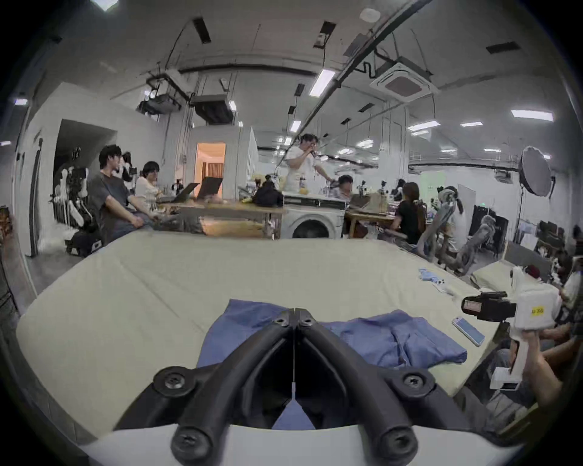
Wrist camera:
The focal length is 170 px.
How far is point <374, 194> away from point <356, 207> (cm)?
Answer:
Close to 28.6 cm.
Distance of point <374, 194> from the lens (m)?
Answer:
Somewhere near 1.693 m.
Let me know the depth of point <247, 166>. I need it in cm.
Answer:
Maybe 600.7 cm.
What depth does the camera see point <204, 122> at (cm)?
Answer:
Estimated at 490.1 cm.
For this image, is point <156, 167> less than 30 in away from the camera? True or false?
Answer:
false
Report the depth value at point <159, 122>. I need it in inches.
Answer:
I'd estimate 151.0 in.
